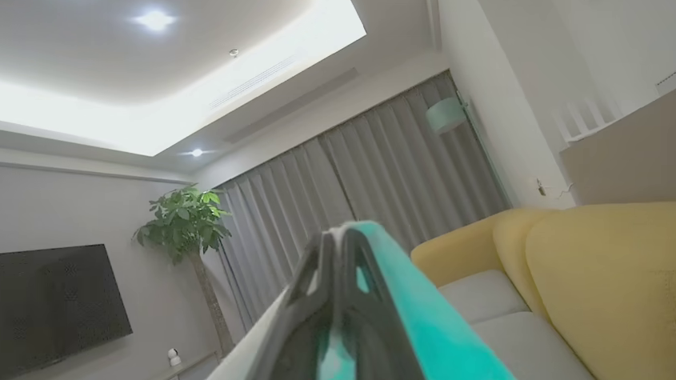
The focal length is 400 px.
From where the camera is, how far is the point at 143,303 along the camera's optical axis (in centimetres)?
313.1

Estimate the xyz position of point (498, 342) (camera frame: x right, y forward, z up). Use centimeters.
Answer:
(53.2, 127.9, -50.4)

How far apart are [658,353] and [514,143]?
210.0 cm

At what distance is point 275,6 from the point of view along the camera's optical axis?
9.447 feet

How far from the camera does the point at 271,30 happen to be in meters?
3.13

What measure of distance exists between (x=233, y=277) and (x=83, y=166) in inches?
74.42

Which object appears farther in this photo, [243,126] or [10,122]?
[243,126]

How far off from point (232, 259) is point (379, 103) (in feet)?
7.66

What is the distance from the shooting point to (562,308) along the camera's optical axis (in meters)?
1.11

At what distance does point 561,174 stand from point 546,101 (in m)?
0.34

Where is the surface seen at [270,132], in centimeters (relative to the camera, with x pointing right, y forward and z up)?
(-72.1, 425.8, 61.4)

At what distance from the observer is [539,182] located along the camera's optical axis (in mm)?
2244

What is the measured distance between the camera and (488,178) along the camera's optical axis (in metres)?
3.78

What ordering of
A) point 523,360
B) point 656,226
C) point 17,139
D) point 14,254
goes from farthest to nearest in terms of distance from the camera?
point 17,139 > point 14,254 > point 523,360 > point 656,226

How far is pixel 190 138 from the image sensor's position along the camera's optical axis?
378.5cm

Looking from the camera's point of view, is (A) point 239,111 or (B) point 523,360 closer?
(B) point 523,360

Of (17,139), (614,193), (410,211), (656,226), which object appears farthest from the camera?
(410,211)

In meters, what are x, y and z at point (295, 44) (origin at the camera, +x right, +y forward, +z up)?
(-0.351, 3.313, 1.198)

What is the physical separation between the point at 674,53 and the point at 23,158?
3646 mm

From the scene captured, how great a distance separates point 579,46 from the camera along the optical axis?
1.75 meters

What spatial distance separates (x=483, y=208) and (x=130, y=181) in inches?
131.86

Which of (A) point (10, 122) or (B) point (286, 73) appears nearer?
(A) point (10, 122)

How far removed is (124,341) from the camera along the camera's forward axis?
280.2 centimetres
